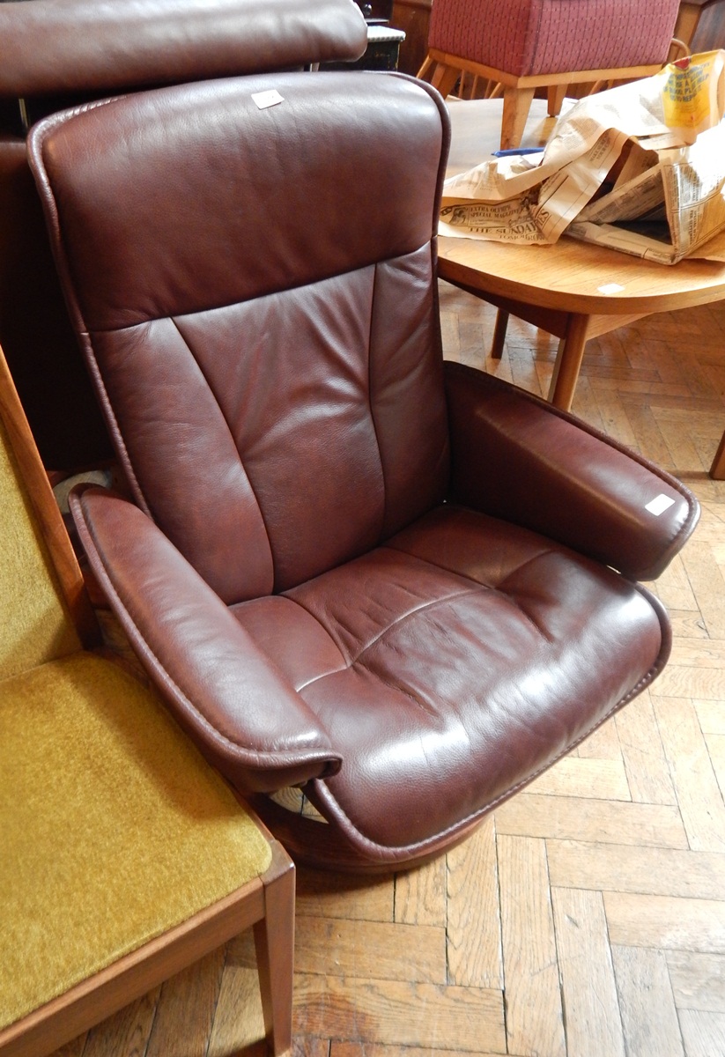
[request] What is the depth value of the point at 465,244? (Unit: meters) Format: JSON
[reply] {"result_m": 1.92}
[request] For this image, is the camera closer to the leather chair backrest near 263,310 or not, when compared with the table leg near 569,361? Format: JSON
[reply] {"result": true}
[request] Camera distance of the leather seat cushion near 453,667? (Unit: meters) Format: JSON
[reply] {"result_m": 1.53}
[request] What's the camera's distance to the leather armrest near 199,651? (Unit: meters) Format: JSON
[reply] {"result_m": 1.29}
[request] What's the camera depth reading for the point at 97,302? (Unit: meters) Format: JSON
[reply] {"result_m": 1.42}
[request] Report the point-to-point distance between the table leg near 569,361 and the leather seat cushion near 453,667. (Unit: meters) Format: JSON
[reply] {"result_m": 0.64}
